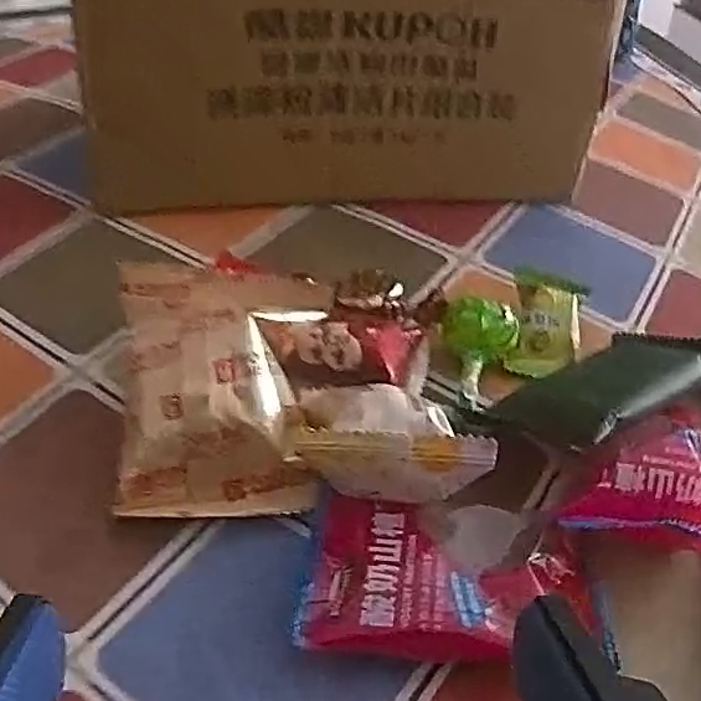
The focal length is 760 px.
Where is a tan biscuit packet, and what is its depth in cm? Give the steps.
Position in the image: (210, 406)
Endpoints: (218, 515), (224, 274)
Span in the image = sqrt((224 - 218)^2 + (515 - 274)^2) = 241 px
Physical span ≈ 7.2 cm
Distance = focal length * physical span / span in the image = 760 * 7.2 / 241 = 22.7 cm
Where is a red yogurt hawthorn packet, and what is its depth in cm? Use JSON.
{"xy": [651, 484], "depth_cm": 19.2}
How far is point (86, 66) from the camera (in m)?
0.269
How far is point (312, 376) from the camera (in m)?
0.252
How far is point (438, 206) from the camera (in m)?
0.340
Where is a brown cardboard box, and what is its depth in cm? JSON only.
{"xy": [293, 25], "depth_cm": 26.8}
